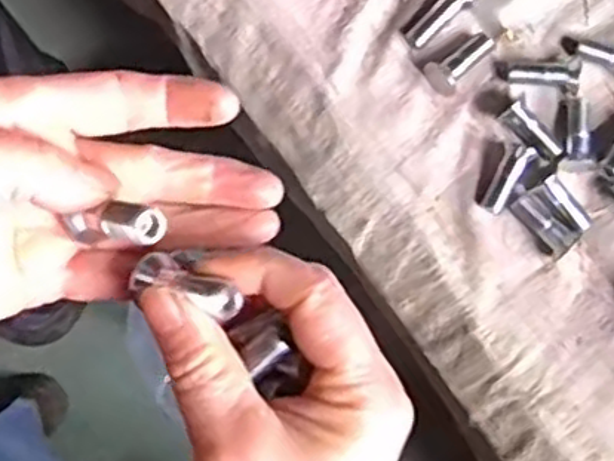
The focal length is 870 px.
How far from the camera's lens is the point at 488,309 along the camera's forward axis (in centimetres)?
41.2

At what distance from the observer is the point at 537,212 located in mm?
413

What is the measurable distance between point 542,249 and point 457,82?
9.2 cm

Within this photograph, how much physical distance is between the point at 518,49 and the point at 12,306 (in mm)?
271

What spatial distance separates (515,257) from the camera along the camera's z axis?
1.374 feet

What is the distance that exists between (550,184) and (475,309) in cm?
7.2

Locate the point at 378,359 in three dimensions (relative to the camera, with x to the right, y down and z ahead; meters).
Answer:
(0.022, 0.039, 0.265)

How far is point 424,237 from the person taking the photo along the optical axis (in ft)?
1.36

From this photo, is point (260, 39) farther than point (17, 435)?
No

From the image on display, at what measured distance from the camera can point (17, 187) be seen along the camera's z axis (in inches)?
10.25

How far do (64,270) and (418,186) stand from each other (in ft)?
0.62

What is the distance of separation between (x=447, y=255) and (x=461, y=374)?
6.0 centimetres

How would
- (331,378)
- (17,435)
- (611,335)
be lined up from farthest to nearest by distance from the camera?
(17,435) > (611,335) > (331,378)

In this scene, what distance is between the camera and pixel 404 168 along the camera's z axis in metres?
0.42

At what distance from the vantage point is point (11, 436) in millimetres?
536

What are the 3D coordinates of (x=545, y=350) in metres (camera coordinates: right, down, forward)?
(0.114, 0.057, 0.413)

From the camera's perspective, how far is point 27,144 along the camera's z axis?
26.2cm

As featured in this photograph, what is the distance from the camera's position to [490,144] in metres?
0.42

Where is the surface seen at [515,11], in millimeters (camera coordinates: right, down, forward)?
(105, -111, 431)

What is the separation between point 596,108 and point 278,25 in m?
0.17

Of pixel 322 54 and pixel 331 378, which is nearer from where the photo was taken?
pixel 331 378

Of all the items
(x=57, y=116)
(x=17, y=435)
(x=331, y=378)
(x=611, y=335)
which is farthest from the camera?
(x=17, y=435)

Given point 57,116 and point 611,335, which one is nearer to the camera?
point 57,116
